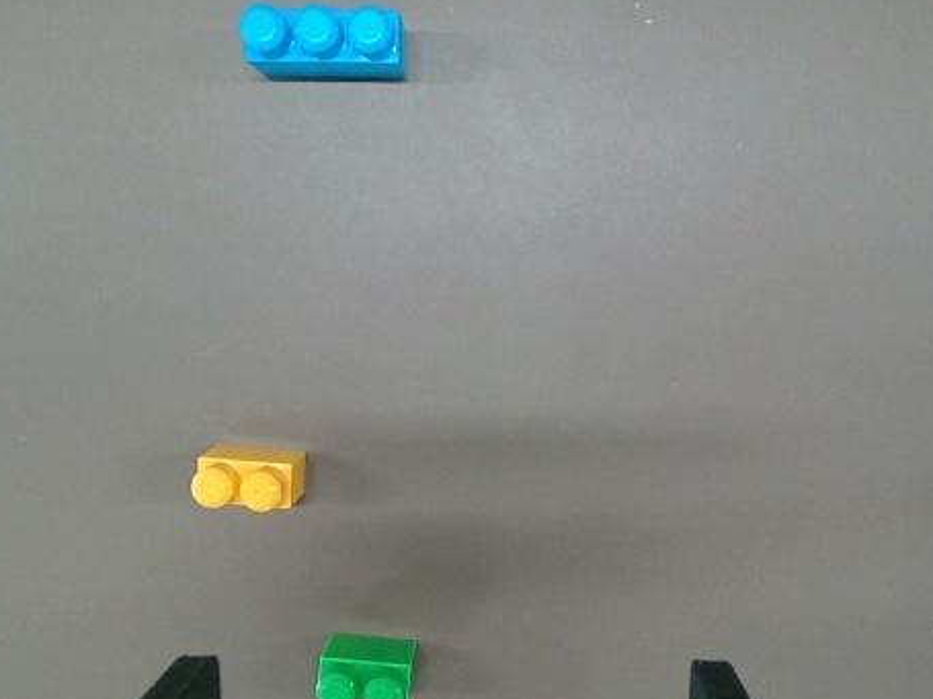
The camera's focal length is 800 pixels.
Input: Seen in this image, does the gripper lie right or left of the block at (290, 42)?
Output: right
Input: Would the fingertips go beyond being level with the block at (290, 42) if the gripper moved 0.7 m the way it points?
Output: yes
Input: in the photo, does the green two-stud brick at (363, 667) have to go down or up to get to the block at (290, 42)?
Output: up
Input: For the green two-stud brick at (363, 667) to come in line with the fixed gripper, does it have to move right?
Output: yes
